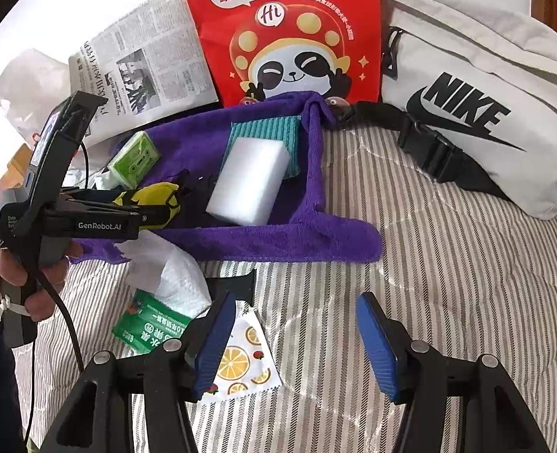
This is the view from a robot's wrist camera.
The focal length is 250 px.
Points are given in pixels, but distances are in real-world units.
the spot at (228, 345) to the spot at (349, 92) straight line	31.6 cm
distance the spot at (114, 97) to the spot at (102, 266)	27.7 cm
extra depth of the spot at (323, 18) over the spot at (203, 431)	7.2 cm
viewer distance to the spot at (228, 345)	17.7 cm
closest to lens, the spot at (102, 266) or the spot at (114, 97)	the spot at (102, 266)
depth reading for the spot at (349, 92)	28.6 cm
